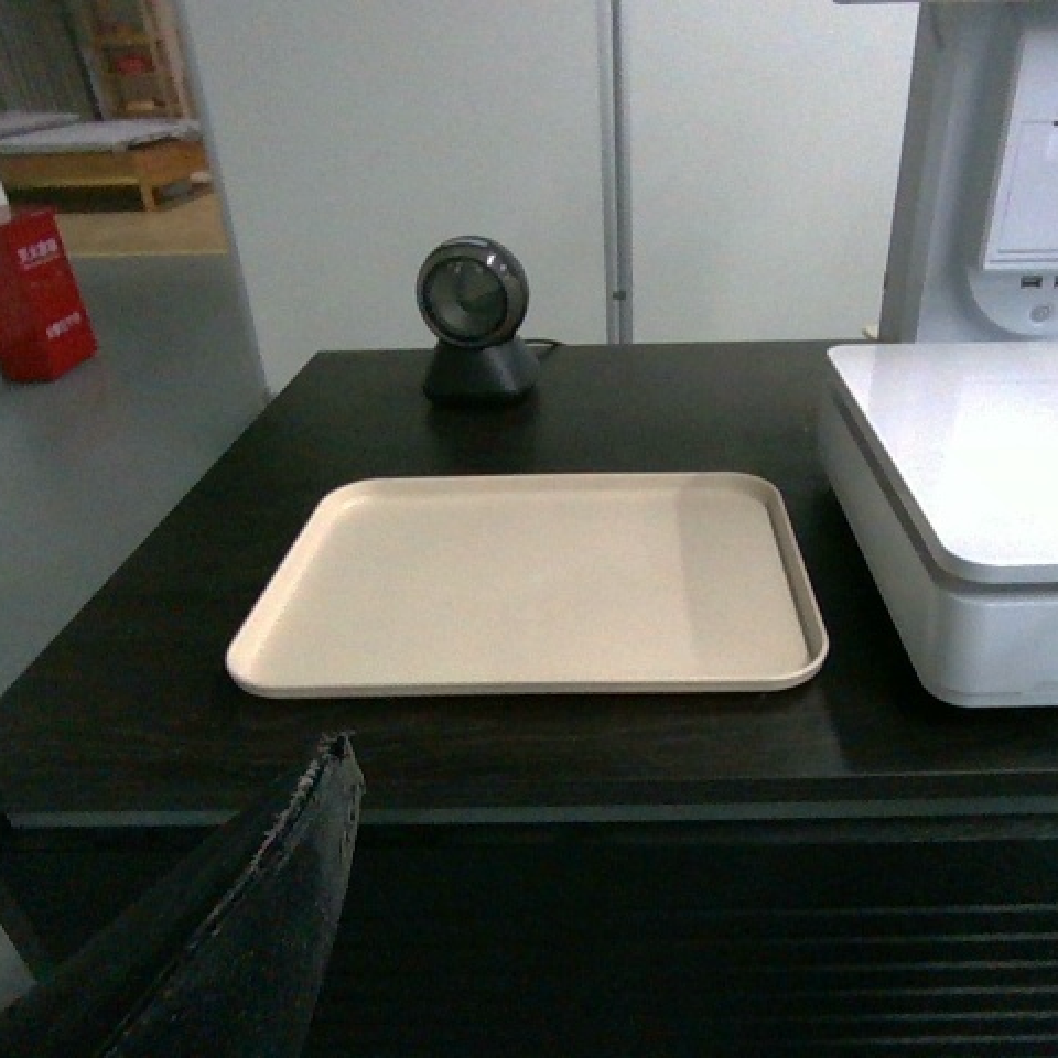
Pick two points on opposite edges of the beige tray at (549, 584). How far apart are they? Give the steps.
Real size: about 30.4 cm
Endpoints: (266, 589), (808, 580)
Size in pixels = sqrt((808 - 266)^2 + (589 - 580)^2) = 542 px
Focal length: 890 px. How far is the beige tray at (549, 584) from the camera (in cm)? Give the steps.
Distance from the camera = focal length * real size / size in pixels = 890 * 30.4 / 542 = 49.9 cm
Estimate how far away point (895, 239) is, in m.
0.692
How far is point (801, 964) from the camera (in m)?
0.418
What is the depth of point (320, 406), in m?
0.760
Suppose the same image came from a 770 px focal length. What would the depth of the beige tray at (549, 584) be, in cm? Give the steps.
Distance from the camera = focal length * real size / size in pixels = 770 * 30.4 / 542 = 43.2 cm
